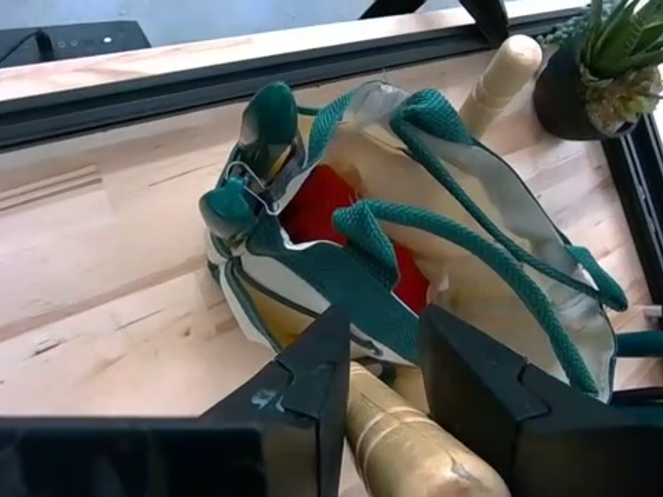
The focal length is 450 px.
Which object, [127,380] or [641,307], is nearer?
[127,380]

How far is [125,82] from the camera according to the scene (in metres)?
0.260

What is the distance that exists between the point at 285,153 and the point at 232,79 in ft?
0.522

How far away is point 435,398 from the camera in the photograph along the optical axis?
0.286 ft

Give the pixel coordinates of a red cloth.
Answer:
(316, 207)

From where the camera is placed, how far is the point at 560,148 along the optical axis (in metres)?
0.445

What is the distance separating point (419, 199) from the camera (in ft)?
0.635

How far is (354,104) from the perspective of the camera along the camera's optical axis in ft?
0.590

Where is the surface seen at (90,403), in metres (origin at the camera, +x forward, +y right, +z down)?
(0.247, -0.133, 0.086)

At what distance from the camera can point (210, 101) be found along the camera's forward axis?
0.289m

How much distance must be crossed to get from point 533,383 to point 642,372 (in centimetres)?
51.5

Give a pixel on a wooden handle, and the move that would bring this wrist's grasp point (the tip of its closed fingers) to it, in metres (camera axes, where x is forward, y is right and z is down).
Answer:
(502, 72), offset (0.067, 0.055, -0.090)

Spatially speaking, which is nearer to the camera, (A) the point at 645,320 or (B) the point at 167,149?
(B) the point at 167,149

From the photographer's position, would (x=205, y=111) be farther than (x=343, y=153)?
Yes

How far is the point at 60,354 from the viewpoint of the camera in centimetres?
24.4

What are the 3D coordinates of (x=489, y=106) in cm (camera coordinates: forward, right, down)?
(19.6, 7.0, -6.3)

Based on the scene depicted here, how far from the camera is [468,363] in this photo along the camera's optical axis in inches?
2.83

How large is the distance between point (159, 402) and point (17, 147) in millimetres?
162
